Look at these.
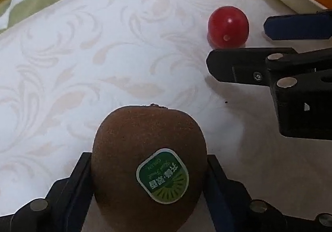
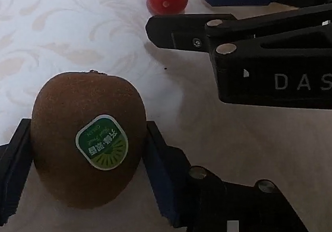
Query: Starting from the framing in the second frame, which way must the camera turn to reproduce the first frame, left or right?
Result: left
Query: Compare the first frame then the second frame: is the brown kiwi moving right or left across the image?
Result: left
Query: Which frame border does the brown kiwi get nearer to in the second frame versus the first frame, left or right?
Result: left
